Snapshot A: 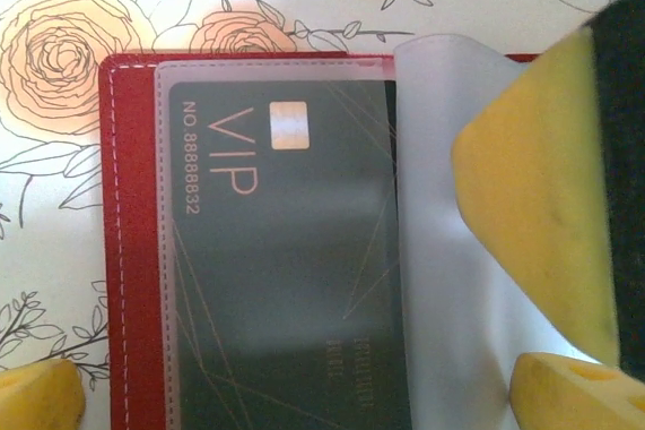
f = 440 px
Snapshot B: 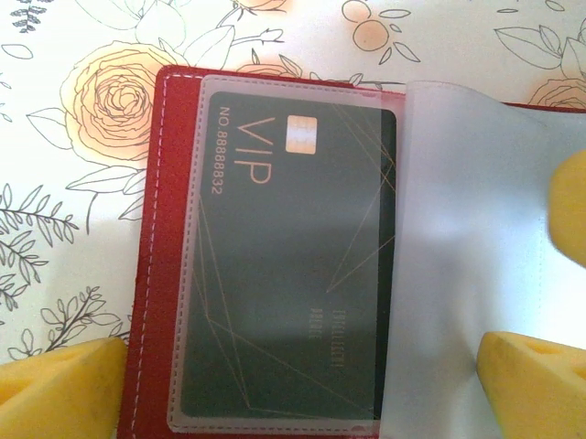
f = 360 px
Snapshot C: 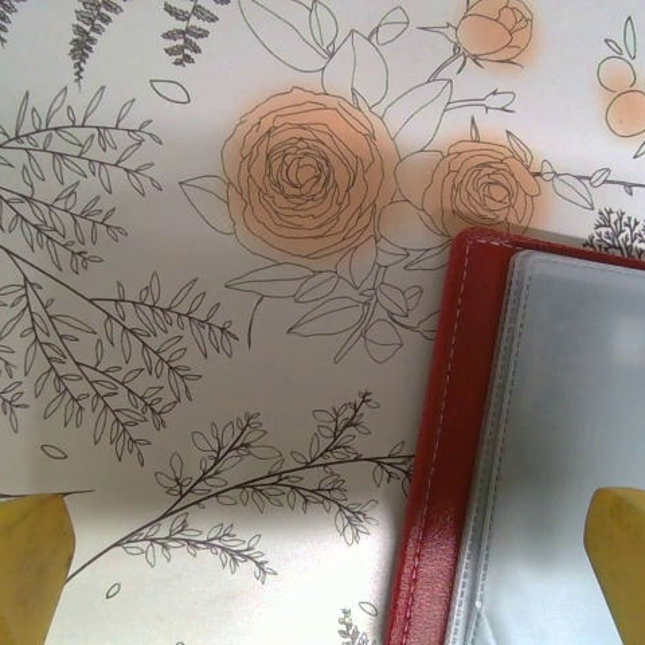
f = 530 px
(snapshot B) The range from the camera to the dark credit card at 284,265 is 4 in.
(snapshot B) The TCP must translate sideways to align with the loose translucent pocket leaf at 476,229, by 2 in to the right.
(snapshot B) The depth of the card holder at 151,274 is 4 in.
